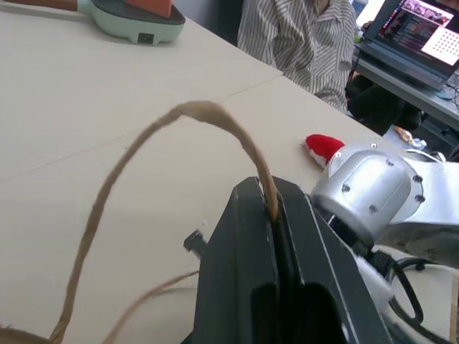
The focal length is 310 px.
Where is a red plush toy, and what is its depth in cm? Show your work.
Position in the image: (321, 146)
Edges: (312, 156), (329, 136)
Size in the image = √((329 − 312)² + (156 − 136)²) = 26 px
True size ≈ 3.8 cm
Distance from the camera = focal length × true size ÷ size in the image = 310 × 3.8 ÷ 26 = 45.3 cm
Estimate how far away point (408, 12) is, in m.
1.25
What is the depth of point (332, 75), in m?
1.06
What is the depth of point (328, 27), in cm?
100.1
